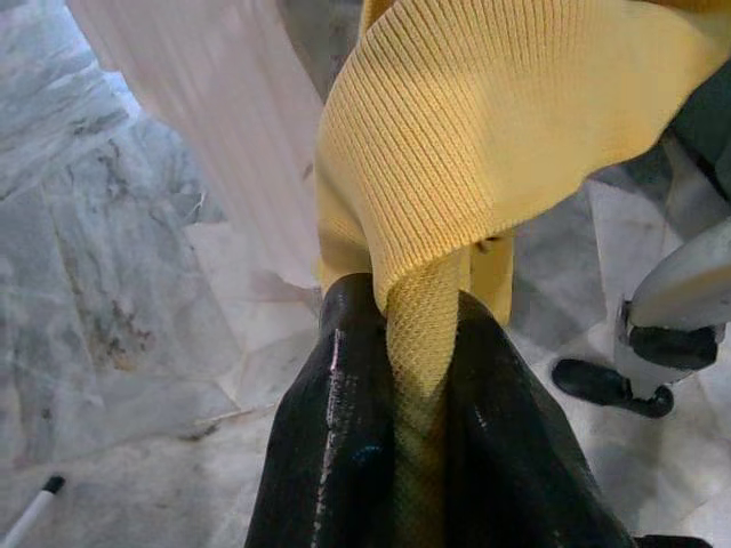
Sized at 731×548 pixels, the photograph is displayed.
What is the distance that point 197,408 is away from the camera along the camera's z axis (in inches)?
34.84

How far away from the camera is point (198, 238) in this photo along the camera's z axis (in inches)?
41.61

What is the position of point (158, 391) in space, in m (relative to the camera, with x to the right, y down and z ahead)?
(-0.419, 0.235, 0.914)

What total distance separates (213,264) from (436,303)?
1017 millimetres

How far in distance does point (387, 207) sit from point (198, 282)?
1009mm

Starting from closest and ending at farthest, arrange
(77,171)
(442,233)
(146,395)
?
(442,233) < (146,395) < (77,171)

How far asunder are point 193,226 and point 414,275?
43.16 inches

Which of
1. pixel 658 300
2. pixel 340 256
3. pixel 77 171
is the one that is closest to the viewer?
pixel 340 256

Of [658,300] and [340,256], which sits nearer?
[340,256]

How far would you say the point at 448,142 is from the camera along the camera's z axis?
66 mm

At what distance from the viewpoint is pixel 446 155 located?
0.216 feet

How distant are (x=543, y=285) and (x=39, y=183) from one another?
4.226 feet

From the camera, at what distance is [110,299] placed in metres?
1.026

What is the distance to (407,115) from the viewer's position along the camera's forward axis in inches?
2.64

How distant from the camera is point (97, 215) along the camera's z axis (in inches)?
45.05

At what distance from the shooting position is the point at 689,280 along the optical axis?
0.417 m

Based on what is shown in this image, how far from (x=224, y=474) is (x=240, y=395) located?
139mm

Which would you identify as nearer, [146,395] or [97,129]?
[146,395]

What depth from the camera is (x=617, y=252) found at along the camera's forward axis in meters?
0.889

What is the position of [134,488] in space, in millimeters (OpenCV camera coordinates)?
(-435, 398, 850)

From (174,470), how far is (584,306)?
808mm

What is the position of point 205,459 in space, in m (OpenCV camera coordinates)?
(-0.303, 0.344, 0.847)
